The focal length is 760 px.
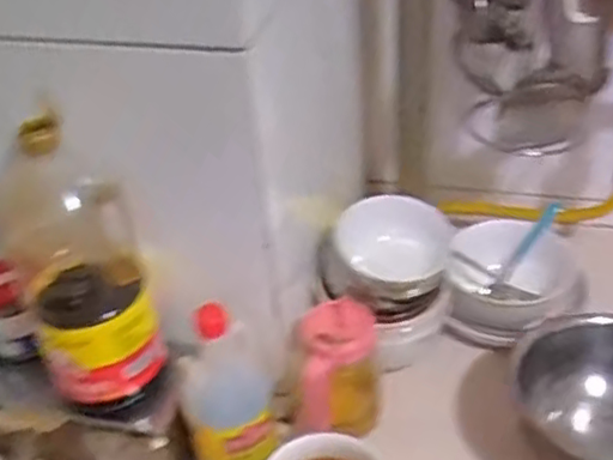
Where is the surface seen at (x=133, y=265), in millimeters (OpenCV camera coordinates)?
(-158, 32, 699)

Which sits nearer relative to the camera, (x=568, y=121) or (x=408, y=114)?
(x=568, y=121)

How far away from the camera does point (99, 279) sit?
0.678 metres

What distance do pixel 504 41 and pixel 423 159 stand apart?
8.95 inches

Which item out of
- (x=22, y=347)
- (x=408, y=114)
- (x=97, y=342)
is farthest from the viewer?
(x=408, y=114)

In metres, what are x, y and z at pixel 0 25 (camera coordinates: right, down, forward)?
(-0.252, -0.168, 0.629)

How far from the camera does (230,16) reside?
22.02 inches

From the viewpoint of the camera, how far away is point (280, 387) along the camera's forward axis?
2.642 feet

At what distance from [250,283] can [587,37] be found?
41.7 cm

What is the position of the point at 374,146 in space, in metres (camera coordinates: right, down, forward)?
(0.095, -0.116, 1.061)

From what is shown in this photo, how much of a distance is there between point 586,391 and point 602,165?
0.302 metres

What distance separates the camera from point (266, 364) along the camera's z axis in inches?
29.64

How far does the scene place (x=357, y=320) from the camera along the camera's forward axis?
0.749 meters

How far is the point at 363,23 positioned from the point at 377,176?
24.9 cm

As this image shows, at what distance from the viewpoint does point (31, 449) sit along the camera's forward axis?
808 mm

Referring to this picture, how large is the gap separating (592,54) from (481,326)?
12.48 inches

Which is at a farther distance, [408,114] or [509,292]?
[408,114]

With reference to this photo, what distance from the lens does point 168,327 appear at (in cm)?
77.3

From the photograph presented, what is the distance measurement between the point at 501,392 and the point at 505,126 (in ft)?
0.972

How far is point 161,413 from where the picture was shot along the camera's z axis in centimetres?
76.7

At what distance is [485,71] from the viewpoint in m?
0.835

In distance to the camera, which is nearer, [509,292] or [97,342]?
[97,342]

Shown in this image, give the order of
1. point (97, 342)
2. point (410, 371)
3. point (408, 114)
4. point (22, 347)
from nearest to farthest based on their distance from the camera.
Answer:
point (97, 342), point (22, 347), point (410, 371), point (408, 114)
